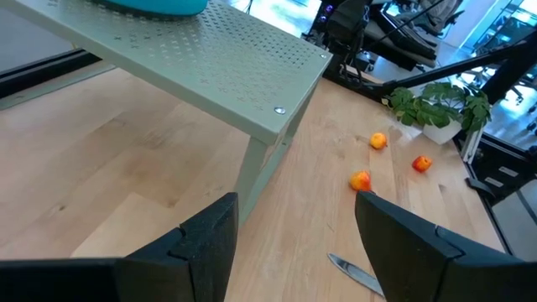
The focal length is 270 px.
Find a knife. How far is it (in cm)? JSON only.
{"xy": [347, 268], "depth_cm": 30.6}
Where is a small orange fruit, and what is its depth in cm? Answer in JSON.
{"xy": [361, 179], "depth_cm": 40.1}
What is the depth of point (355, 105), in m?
0.639
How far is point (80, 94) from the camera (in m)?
0.374
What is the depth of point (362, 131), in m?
0.557
